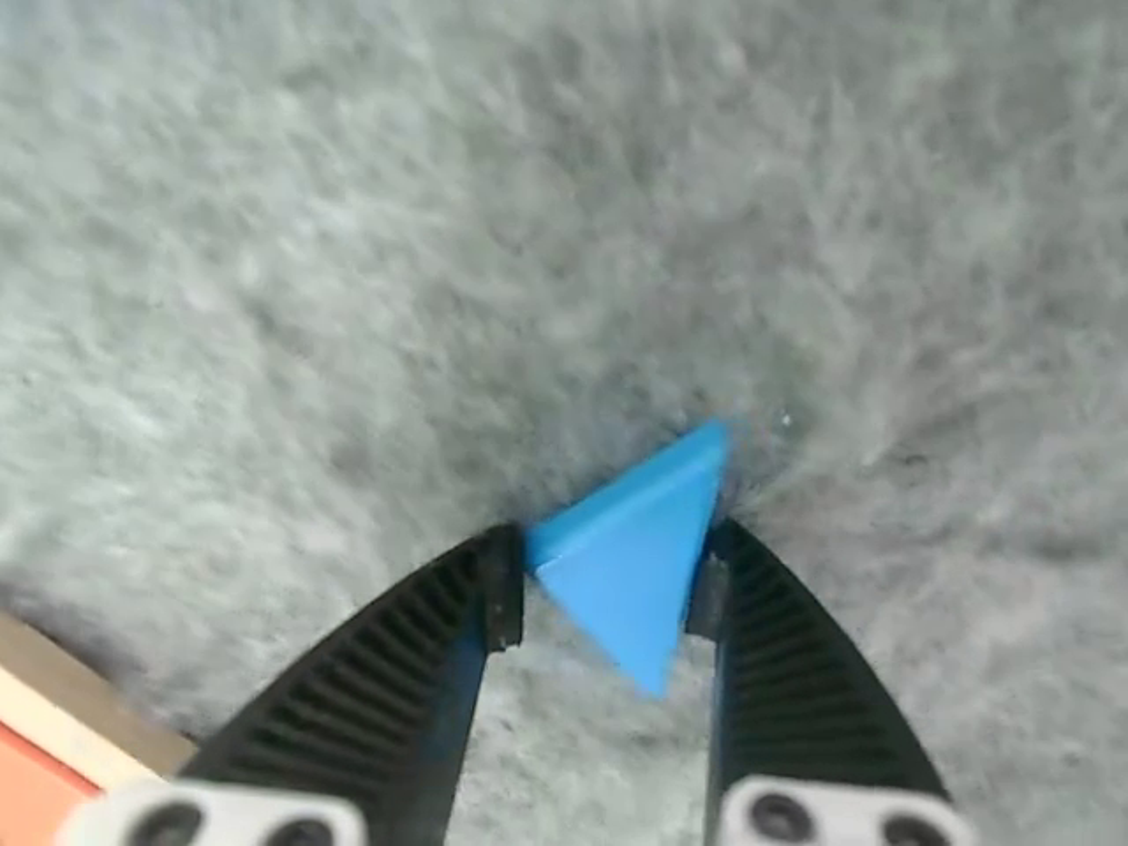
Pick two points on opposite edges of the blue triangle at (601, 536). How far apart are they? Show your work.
Real size ≈ 2.2 cm
Edges: (545, 521), (697, 562)
Size in pixels = √((697 − 545)² + (562 − 521)²) = 157 px
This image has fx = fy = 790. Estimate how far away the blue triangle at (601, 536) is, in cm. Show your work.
Distance = focal length × real size / size in pixels = 790 × 2.2 / 157 = 11.1 cm
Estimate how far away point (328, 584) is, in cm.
12.3
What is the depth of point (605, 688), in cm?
13.1
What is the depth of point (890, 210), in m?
0.095
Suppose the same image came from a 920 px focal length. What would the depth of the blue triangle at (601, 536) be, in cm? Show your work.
Distance = focal length × real size / size in pixels = 920 × 2.2 / 157 = 12.9 cm
